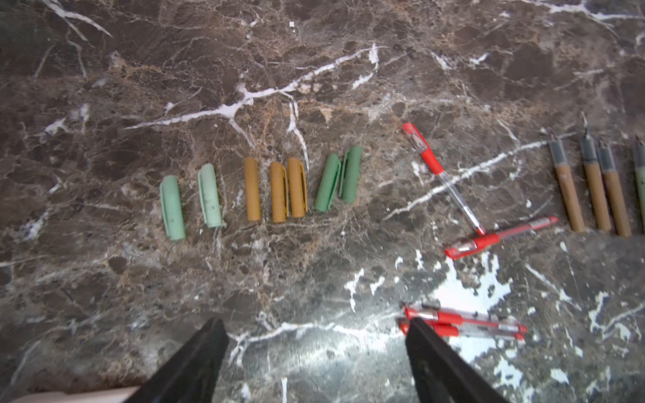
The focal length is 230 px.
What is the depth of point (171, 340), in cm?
22.0
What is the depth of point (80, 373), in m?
0.209
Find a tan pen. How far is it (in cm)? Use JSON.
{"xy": [563, 171], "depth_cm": 27.4}
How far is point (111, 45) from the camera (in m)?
0.225
